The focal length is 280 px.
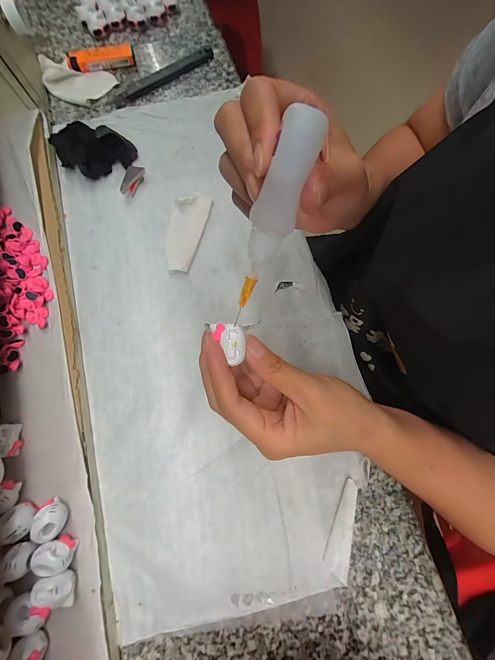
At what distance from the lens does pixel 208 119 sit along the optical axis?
332 mm

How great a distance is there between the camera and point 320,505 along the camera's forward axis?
0.23 m

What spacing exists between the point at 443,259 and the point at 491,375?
7.8 centimetres

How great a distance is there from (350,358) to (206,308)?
14.3 cm

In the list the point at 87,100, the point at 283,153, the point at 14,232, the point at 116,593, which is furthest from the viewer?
the point at 87,100

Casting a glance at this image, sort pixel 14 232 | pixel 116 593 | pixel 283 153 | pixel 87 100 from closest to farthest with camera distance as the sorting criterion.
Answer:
pixel 283 153, pixel 116 593, pixel 14 232, pixel 87 100

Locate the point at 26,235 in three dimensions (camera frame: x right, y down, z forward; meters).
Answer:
(-0.219, -0.094, 0.281)

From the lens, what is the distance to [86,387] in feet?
0.82

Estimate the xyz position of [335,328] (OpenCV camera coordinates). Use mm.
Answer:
(82, -2, 267)

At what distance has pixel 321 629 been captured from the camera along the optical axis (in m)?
0.21

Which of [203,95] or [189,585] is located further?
[203,95]

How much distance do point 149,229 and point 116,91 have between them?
0.642ft

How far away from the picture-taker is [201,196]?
29.9cm

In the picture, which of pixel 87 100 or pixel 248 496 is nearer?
pixel 248 496

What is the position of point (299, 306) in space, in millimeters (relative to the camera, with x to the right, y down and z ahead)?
(51, -23, 275)

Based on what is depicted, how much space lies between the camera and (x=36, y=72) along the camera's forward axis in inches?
13.15

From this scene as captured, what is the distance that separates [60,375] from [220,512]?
0.18 meters

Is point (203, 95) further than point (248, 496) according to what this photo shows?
Yes

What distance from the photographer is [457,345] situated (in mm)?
178

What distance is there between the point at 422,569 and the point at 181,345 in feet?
0.88

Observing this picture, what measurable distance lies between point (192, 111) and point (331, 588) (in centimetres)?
49.3

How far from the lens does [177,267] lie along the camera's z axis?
0.28m

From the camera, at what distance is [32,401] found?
0.794 ft
